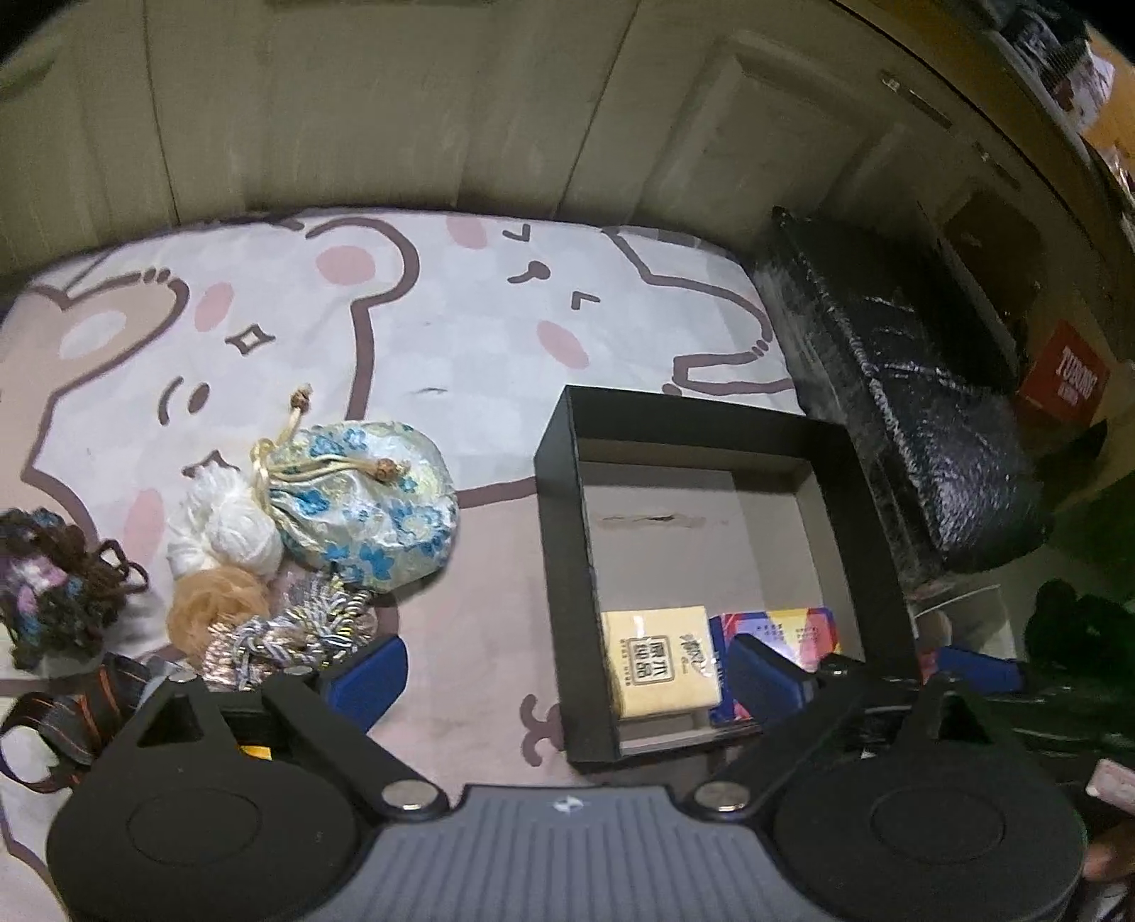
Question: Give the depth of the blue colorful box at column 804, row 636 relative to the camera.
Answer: roughly 287 mm

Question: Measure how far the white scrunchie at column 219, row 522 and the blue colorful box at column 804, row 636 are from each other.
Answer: roughly 317 mm

